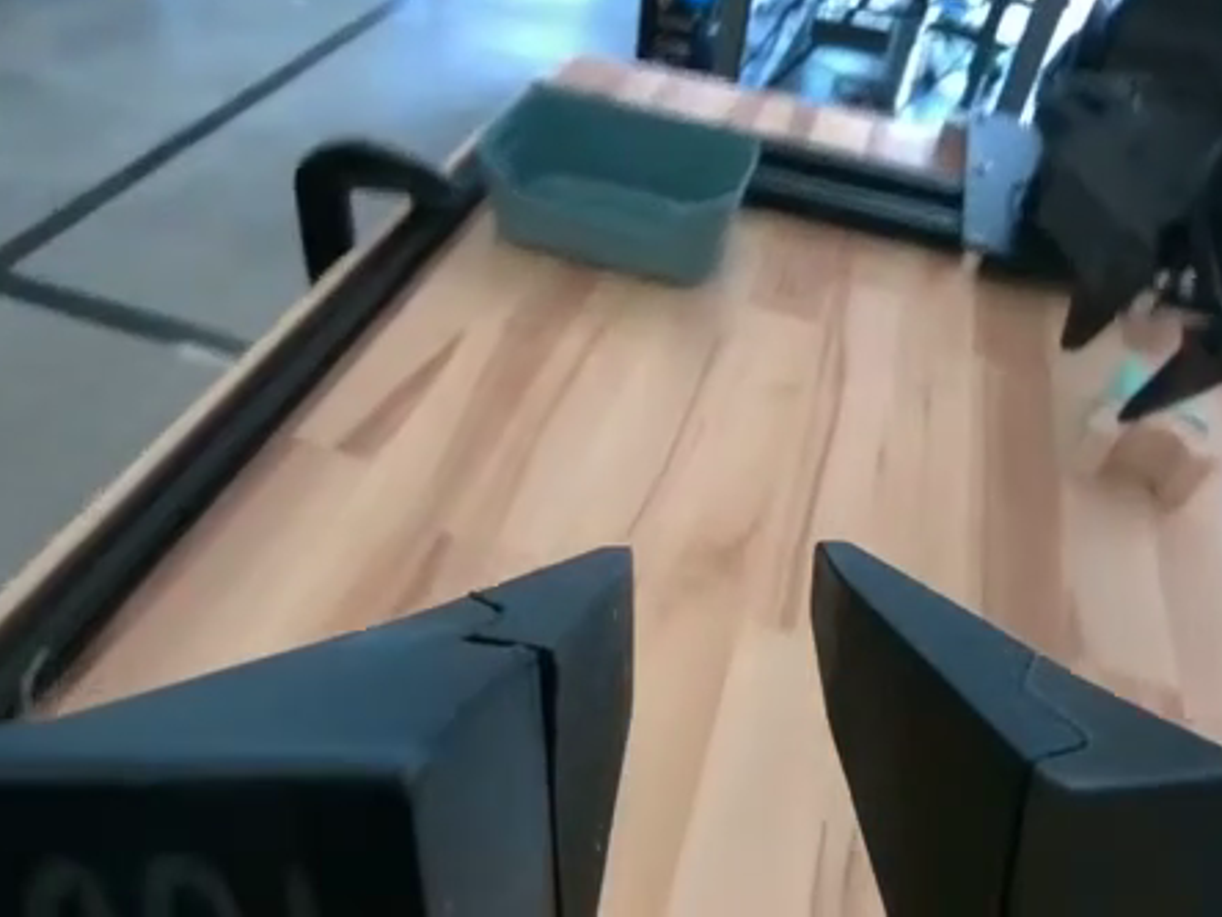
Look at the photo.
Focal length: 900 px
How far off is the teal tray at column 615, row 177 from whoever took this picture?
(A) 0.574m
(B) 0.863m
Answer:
(A) 0.574m
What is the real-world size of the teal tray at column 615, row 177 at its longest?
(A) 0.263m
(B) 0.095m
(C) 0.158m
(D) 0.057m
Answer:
(C) 0.158m
